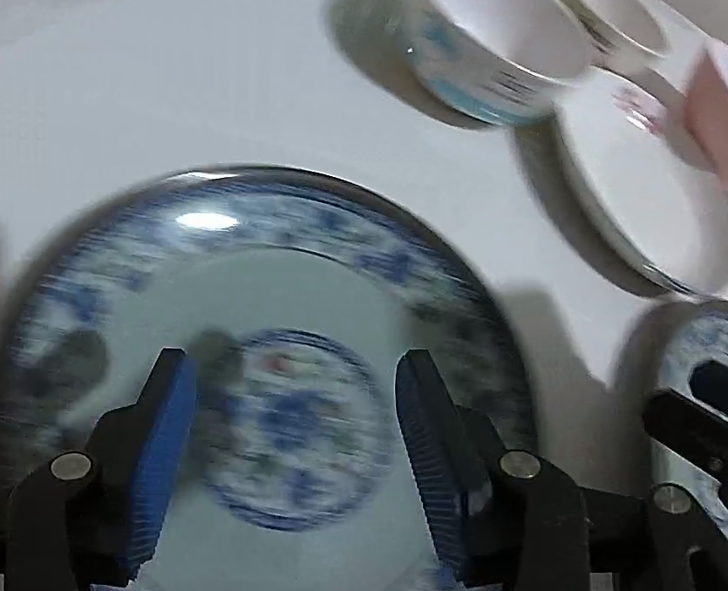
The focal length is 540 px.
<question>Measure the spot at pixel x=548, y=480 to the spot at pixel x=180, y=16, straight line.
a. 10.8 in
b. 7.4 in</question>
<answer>a</answer>
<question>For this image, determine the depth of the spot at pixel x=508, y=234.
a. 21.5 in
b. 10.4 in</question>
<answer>b</answer>
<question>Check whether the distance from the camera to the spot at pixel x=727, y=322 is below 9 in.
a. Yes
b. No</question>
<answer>b</answer>
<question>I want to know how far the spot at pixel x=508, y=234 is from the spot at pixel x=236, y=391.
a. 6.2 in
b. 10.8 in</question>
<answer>a</answer>
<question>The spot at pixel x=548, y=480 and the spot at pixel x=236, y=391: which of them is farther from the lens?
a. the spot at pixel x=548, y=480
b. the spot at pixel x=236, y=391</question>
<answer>b</answer>
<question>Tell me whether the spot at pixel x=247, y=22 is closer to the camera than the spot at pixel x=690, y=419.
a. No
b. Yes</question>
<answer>a</answer>
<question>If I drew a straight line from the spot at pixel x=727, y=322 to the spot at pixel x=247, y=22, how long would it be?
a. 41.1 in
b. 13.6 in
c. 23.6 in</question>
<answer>b</answer>
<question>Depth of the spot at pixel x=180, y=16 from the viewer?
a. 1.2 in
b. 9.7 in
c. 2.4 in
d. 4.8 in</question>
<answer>b</answer>
